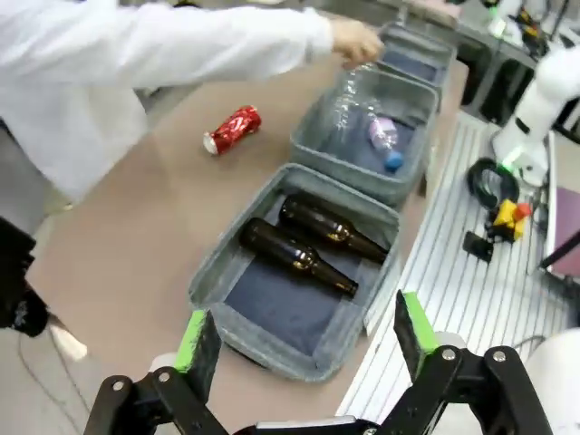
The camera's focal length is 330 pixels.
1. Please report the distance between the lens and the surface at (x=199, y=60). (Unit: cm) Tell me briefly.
Measured from the camera, the surface at (x=199, y=60) is 40.2 cm away.
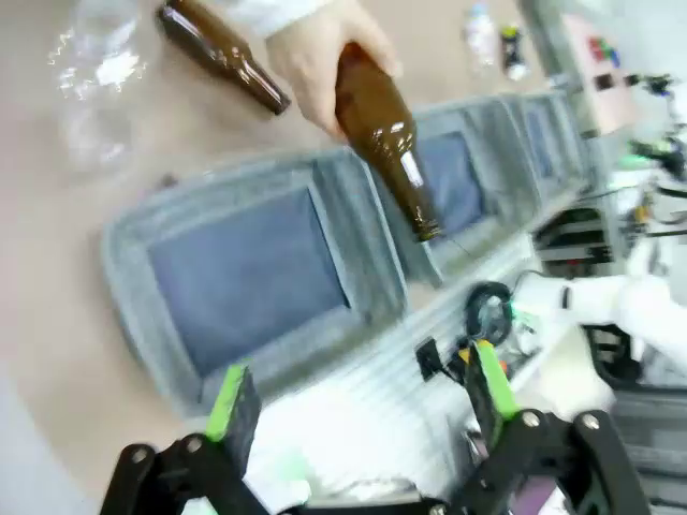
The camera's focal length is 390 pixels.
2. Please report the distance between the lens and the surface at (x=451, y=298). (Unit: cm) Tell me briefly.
Measured from the camera, the surface at (x=451, y=298) is 82.0 cm away.
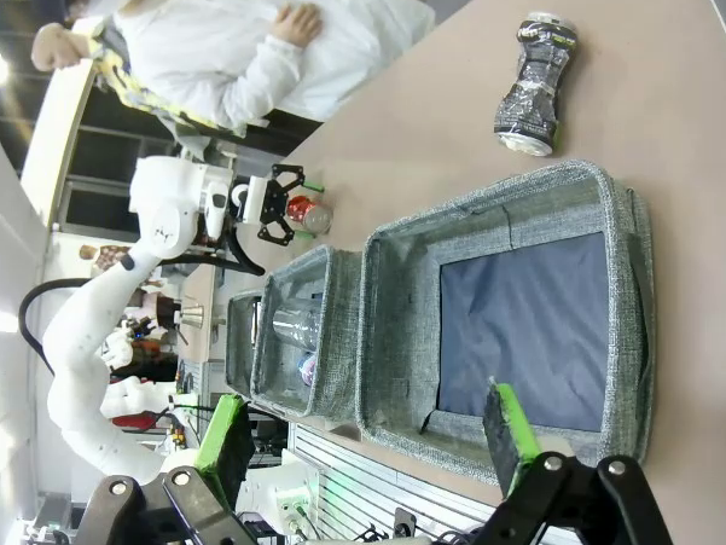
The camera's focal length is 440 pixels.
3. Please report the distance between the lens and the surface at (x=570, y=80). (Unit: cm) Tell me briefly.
Measured from the camera, the surface at (x=570, y=80) is 35.9 cm away.
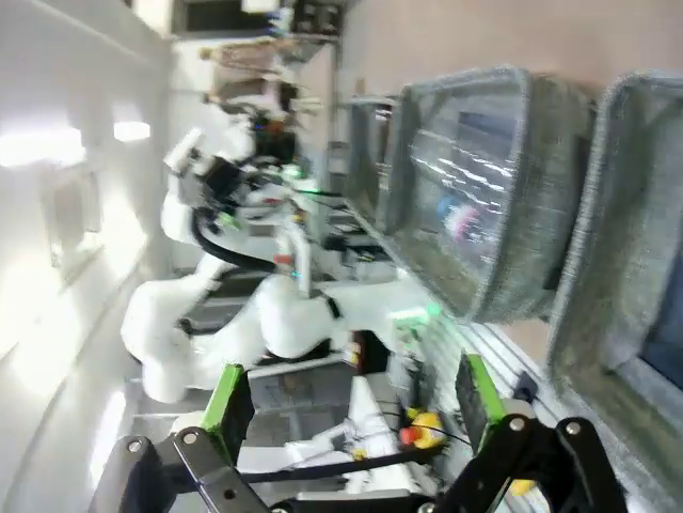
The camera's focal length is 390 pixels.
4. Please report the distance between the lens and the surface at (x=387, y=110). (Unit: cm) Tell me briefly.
Measured from the camera, the surface at (x=387, y=110) is 72.2 cm away.
